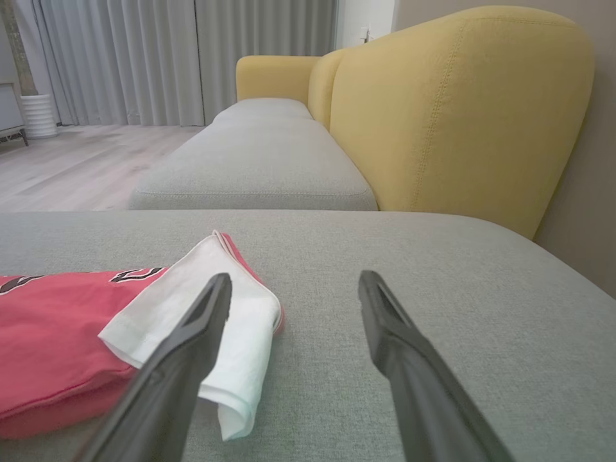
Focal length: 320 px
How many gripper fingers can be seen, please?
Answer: Two gripper fingers
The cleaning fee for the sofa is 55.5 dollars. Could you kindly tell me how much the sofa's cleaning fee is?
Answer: 55.5 dollars
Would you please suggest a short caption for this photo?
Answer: Gripper approaching cloth on a sofa
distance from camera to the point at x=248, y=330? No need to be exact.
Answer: 197mm.
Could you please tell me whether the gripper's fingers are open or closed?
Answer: The gripper's fingers are open, with a gap between them.
